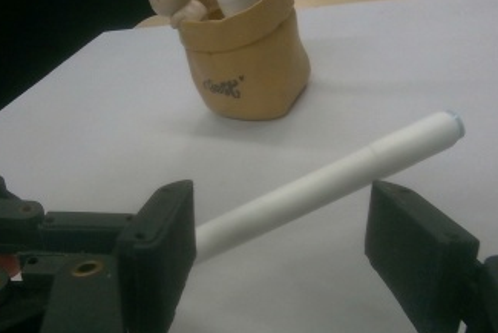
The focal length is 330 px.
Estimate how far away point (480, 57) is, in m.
0.210
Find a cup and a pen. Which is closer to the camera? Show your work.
Cup: pixel (255, 66), depth ≈ 20.6 cm
Pen: pixel (327, 181), depth ≈ 10.9 cm
Compare the depths: 10.9 < 20.6
Closer: pen
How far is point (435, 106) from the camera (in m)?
0.195
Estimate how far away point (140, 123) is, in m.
0.303
